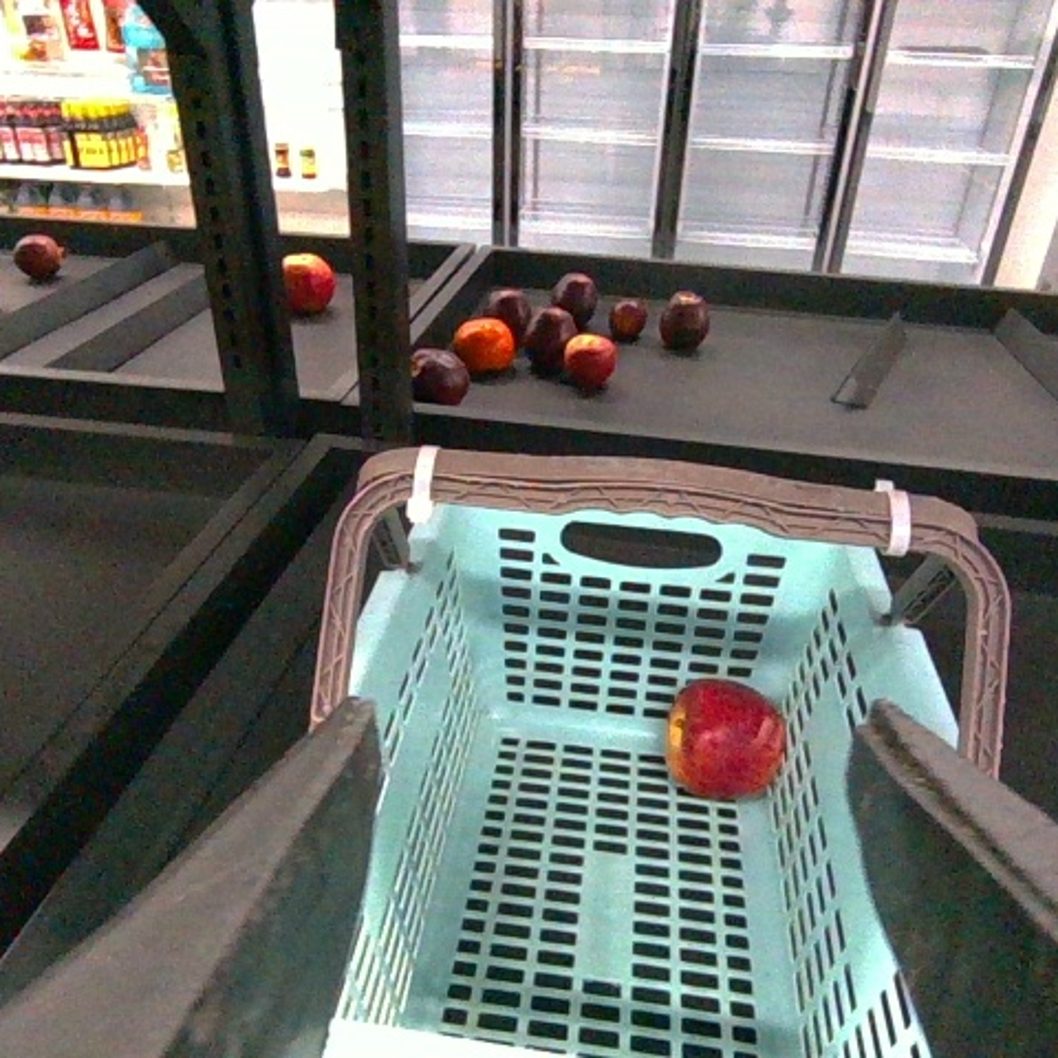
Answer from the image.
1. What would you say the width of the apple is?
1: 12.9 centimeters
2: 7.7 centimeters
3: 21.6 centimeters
2
